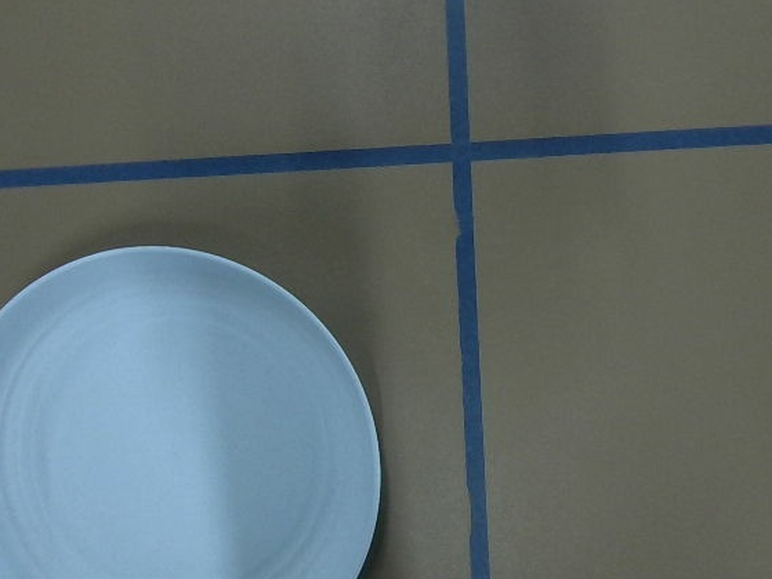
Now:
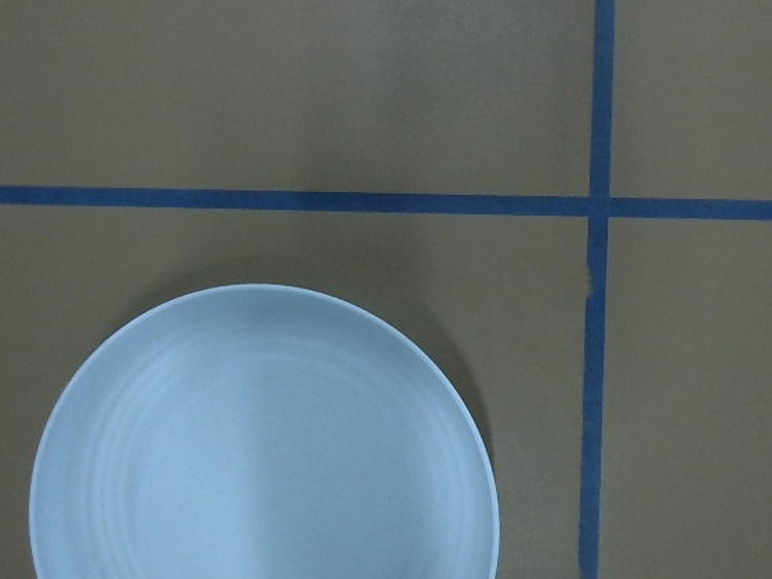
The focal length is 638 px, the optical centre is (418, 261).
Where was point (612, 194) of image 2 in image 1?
[472, 139]
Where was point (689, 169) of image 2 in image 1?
[543, 110]
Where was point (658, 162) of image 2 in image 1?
[513, 106]
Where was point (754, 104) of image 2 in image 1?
[599, 44]
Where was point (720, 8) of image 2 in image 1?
out of view
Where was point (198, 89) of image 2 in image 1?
[79, 70]
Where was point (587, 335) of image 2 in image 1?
[460, 274]
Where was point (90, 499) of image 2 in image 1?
[7, 462]
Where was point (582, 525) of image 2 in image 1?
[468, 453]
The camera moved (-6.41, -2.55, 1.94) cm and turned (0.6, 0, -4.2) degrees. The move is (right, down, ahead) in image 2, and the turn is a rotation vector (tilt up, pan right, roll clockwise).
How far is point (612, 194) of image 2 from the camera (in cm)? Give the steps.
In image 1: (472, 139)
Lens distortion: small
Corrected for the turn = (472, 139) rotated by (-0.6, 0, 4.2) degrees = (480, 150)
Disparity in x = 480 - 612 = -132 px
Pixels from centre = 480 - 418 = 62 px
Depth = (focal length · move right - pixels from centre · move ahead) / disparity = (638 · (-6.41) - 62 · 1.94) / (-132) = (-4089.58 - 120.28) / (-132) = -4209.86 / (-132) = 31.9 cm
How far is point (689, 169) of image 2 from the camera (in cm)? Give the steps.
In image 1: (543, 110)
Lens distortion: small
Corrected for the turn = (543, 110) rotated by (-0.6, 0, 4.2) degrees = (553, 127)
Disparity in x = 553 - 689 = -136 px
Pixels from centre = 553 - 418 = 135 px
Depth = (focal length · move right - pixels from centre · move ahead) / disparity = (638 · (-6.41) - 135 · 1.94) / (-136) = (-4089.58 - 261.9) / (-136) = -4351.48 / (-136) = 32.0 cm
